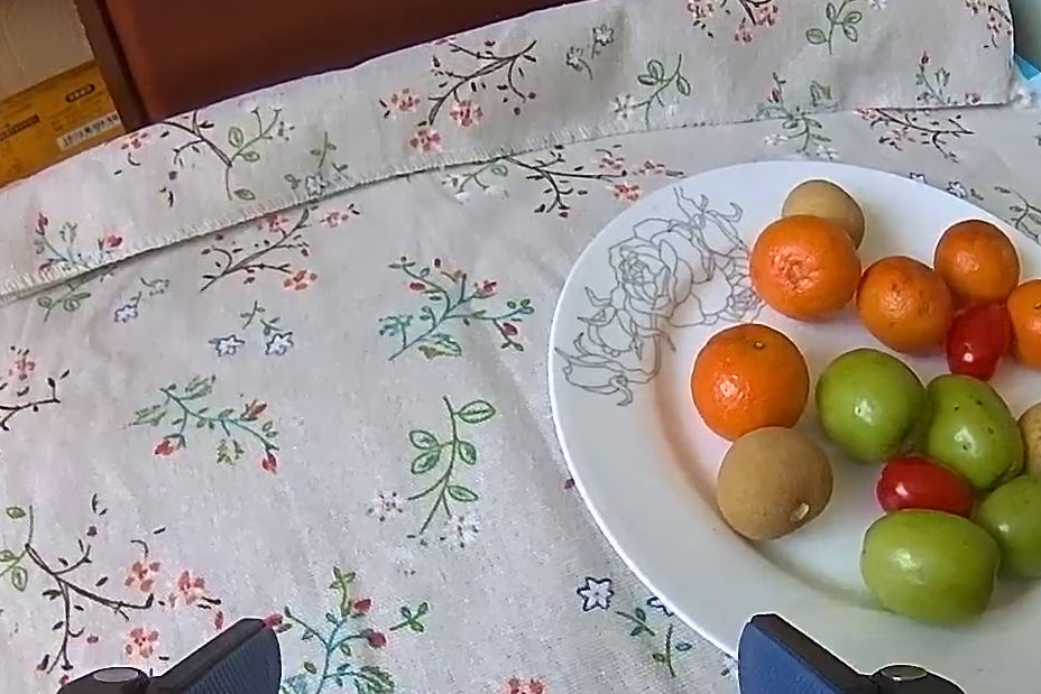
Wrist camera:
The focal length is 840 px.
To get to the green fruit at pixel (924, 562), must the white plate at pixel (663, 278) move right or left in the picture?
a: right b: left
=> a
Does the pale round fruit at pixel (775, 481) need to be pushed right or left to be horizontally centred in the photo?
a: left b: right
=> a
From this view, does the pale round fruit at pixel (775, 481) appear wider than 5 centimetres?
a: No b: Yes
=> a
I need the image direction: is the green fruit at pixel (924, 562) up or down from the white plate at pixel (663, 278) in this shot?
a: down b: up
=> a
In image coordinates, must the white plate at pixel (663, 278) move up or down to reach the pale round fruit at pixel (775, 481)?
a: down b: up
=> a
